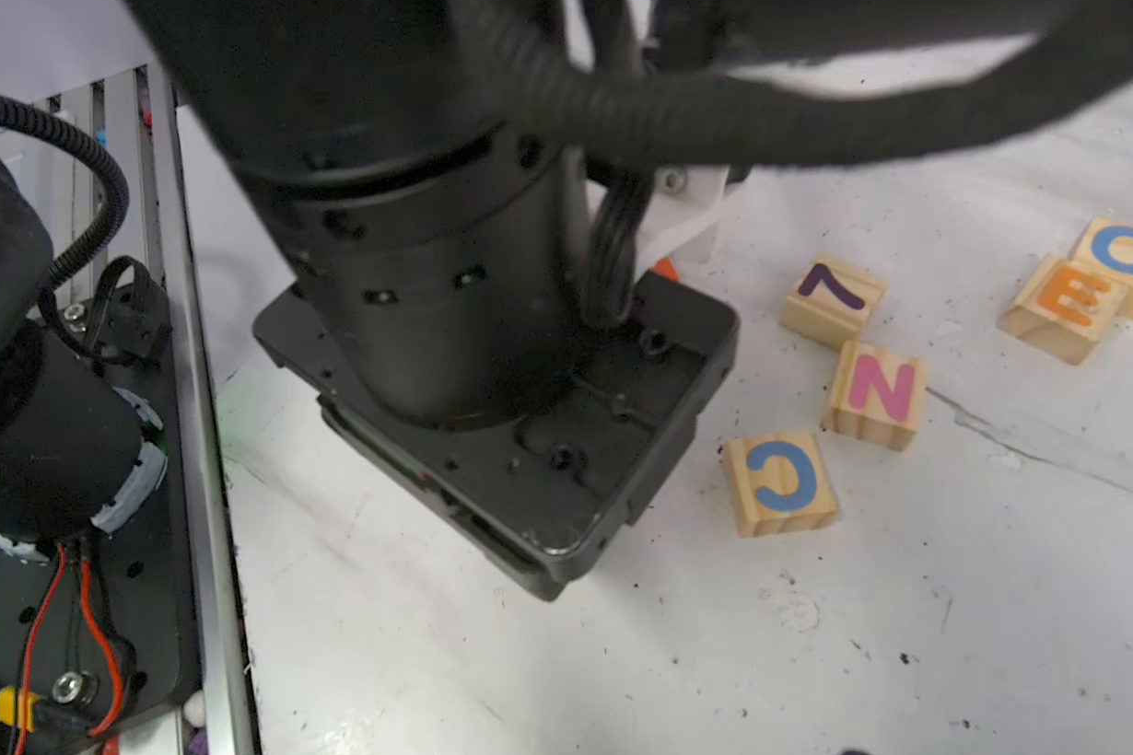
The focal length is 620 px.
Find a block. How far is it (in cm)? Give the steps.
Pixel: (775, 470)
Edges: (729, 489), (827, 477)
Span in pixels = √((827 − 729)² + (489 − 477)²) = 99 px
Actual span ≈ 3.2 cm
Depth = focal length × actual span / span in pixels = 620 × 3.2 / 99 = 20.0 cm
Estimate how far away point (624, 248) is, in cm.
10.9
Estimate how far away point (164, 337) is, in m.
0.278
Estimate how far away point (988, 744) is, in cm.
17.7
